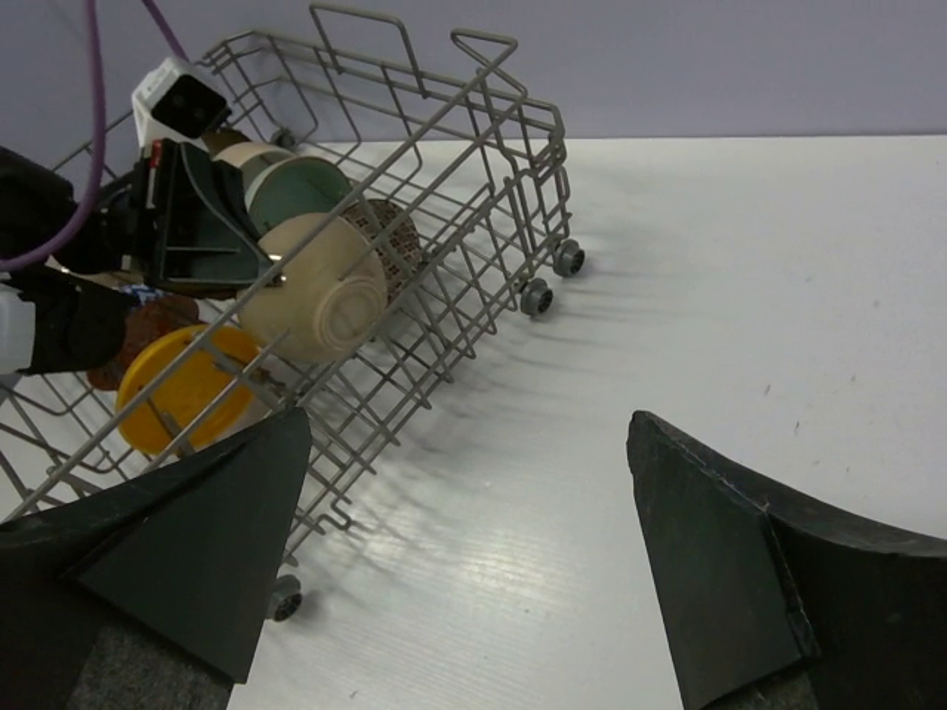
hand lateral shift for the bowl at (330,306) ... 3.8 inches left.
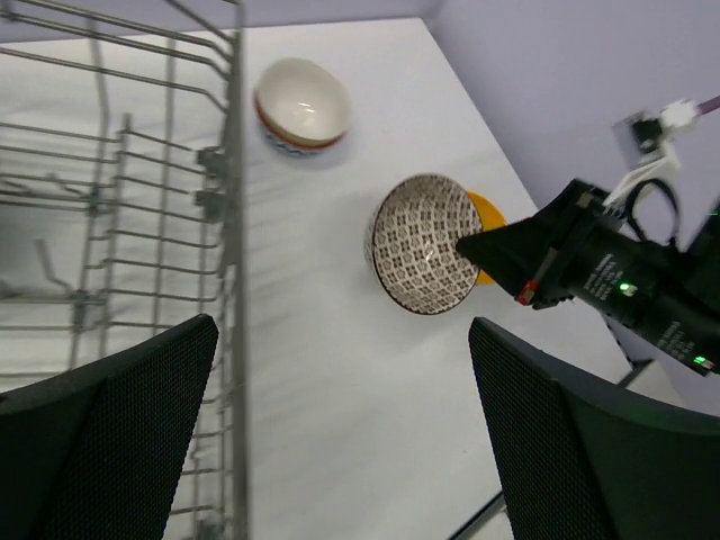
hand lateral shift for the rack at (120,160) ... 9.7 inches left.
